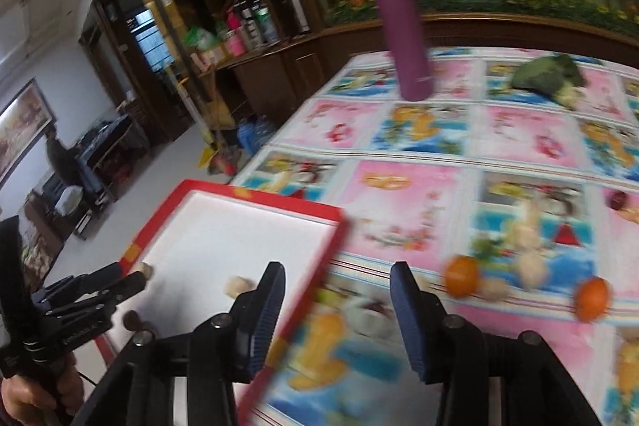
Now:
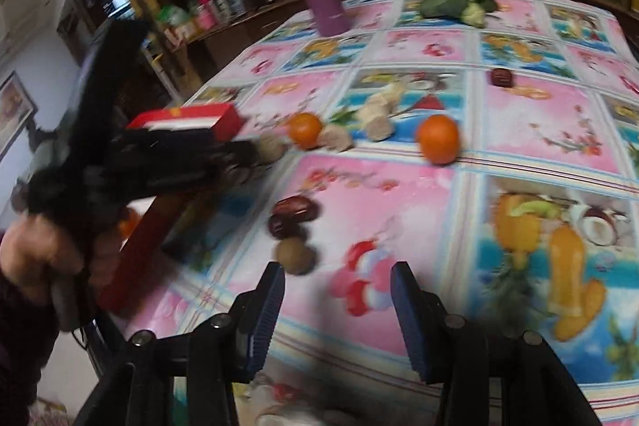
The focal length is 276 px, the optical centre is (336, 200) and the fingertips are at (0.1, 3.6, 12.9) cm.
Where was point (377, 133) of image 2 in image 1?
[535, 285]
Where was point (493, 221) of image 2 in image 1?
[617, 372]
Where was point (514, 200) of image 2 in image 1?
[630, 348]
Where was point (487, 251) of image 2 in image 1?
[611, 398]
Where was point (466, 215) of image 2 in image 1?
[601, 370]
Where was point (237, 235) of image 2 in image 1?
[395, 407]
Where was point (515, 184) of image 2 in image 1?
[632, 331]
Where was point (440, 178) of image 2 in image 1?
[585, 335]
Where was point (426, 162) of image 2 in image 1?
[575, 319]
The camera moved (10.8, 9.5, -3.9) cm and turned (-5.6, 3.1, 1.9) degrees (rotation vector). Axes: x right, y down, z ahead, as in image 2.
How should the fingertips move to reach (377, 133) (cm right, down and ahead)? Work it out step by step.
Same point in image 1: (535, 285)
Lens distortion: too large to triangulate
Depth ≈ 20.9 cm
Right of the camera ≈ 3.2 cm
Down from the camera ≈ -5.3 cm
From the fingertips = (right, down, depth) - fingertips = (3.2, -5.3, 20.9) - (0.1, 3.6, 12.9) = (3.1, -8.9, 8.0) cm
If I closed now, would that point be between the fingertips? no
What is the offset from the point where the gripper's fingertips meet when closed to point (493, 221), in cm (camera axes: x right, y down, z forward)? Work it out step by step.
Same point in image 1: (617, 372)
Lens distortion: too large to triangulate
Depth ≈ 14.4 cm
Right of the camera ≈ 9.3 cm
Down from the camera ≈ 1.3 cm
From the fingertips = (right, down, depth) - fingertips = (9.3, 1.3, 14.4) - (0.1, 3.6, 12.9) = (9.2, -2.3, 1.5) cm
If I closed now, would that point be between the fingertips? no
